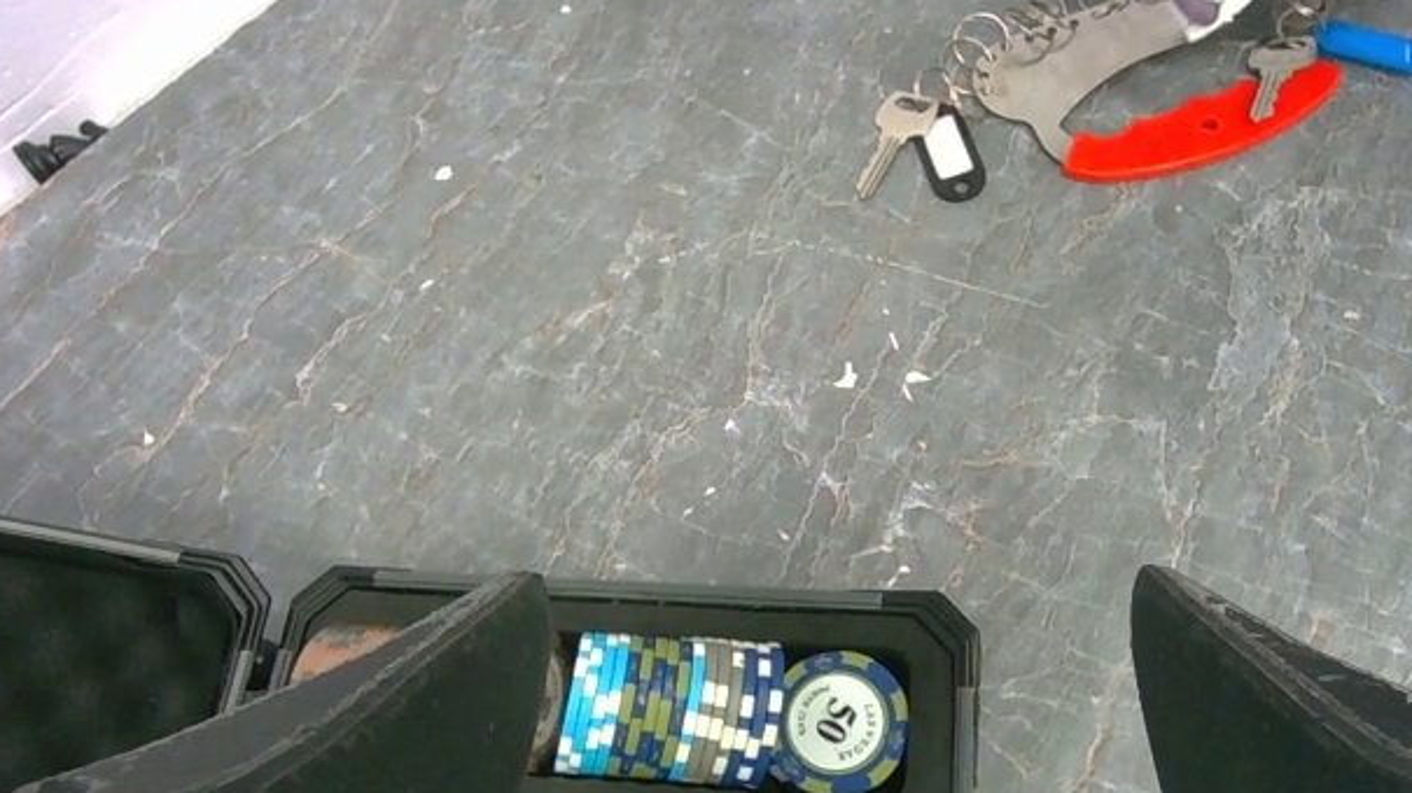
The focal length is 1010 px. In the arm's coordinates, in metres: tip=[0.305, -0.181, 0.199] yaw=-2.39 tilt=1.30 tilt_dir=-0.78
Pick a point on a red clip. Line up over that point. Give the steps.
Red clip: at (1186, 131)
Where the gripper would land: (907, 731)
Offset right in the picture ≈ 0.113 m
Offset up in the picture ≈ 0.234 m
Picture right, in the arm's axes = (cos(yaw), sin(yaw)) = (cos(-2.39), sin(-2.39)) = (-0.731, -0.683)
Picture up, in the arm's axes = (-sin(yaw), cos(yaw)) = (0.683, -0.731)
Move = offset right × picture right + offset up × picture up = 0.113 × (-0.731, -0.683) + 0.234 × (0.683, -0.731) = (0.077, -0.248) m
New position = tip + move = (0.305, -0.181) + (0.077, -0.248) = (0.382, -0.429) m
Distance to move = √(0.077² + (-0.248)²) = 0.260 m
Lined up before moving (within 0.02 m)? 0.260 ≥ 0.02, so no
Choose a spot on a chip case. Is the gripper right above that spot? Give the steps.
Chip case: at (960, 672)
Where the gripper would land: (907, 731)
Offset right in the picture ≈ 0.015 m
Offset up in the picture ≈ 0.015 m
Picture right, in the arm's axes = (cos(yaw), sin(yaw)) = (cos(-2.39), sin(-2.39)) = (-0.731, -0.683)
Picture up, in the arm's axes = (-sin(yaw), cos(yaw)) = (0.683, -0.731)
Move = offset right × picture right + offset up × picture up = 0.015 × (-0.731, -0.683) + 0.015 × (0.683, -0.731) = (-0.001, -0.021) m
New position = tip + move = (0.305, -0.181) + (-0.001, -0.021) = (0.304, -0.202) m
Distance to move = √((-0.001)² + (-0.021)²) = 0.021 m
Lined up (within 0.02 m)? 0.021 ≥ 0.02, so no
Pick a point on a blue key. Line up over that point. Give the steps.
Blue key: at (1373, 50)
Where the gripper would land: (907, 731)
Offset right in the picture ≈ 0.188 m
Offset up in the picture ≈ 0.263 m
Picture right, in the arm's axes = (cos(yaw), sin(yaw)) = (cos(-2.39), sin(-2.39)) = (-0.731, -0.683)
Picture up, in the arm's axes = (-sin(yaw), cos(yaw)) = (0.683, -0.731)
Move = offset right × picture right + offset up × picture up = 0.188 × (-0.731, -0.683) + 0.263 × (0.683, -0.731) = (0.042, -0.321) m
New position = tip + move = (0.305, -0.181) + (0.042, -0.321) = (0.347, -0.502) m
Distance to move = √(0.042² + (-0.321)²) = 0.324 m
Lined up before moving (within 0.02 m)? 0.324 ≥ 0.02, so no
